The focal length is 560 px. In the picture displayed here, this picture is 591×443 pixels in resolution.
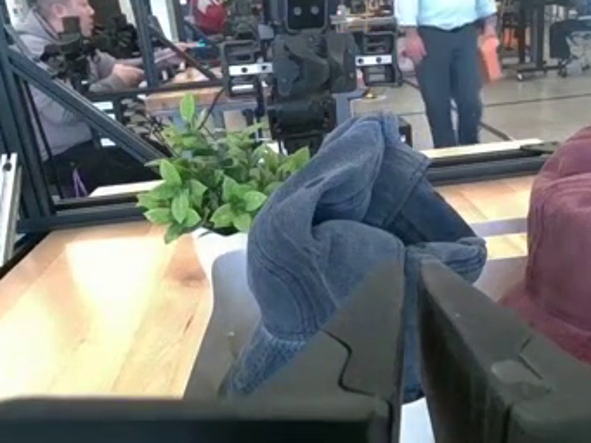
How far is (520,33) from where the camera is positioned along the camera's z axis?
412.4 centimetres

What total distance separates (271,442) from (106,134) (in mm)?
767

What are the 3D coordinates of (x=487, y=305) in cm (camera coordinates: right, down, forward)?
(2.9, 1.3, 8.4)

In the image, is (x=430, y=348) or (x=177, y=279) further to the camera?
(x=177, y=279)

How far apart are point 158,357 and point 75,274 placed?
0.220 metres

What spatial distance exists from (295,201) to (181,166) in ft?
0.917

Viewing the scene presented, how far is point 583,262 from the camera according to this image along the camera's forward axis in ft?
0.932

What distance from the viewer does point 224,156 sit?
48.5cm

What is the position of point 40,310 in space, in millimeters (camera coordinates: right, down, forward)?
(-245, 86, 574)

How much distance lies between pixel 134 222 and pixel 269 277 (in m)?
0.588

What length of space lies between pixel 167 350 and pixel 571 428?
1.502 ft

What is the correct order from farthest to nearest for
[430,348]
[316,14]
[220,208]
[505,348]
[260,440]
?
1. [316,14]
2. [220,208]
3. [430,348]
4. [505,348]
5. [260,440]

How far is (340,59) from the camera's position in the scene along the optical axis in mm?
585

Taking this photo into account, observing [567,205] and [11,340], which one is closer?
[567,205]

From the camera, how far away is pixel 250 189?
1.543ft

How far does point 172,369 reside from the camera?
45.2 centimetres

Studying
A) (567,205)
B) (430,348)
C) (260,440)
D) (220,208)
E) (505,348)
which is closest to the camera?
(260,440)

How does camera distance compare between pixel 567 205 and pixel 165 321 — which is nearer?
pixel 567 205

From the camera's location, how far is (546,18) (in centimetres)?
404.0

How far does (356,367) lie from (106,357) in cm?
45.4

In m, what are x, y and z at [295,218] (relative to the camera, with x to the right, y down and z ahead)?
(0.000, -0.001, 0.216)

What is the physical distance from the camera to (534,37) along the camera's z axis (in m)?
4.106

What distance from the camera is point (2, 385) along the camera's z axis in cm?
46.5
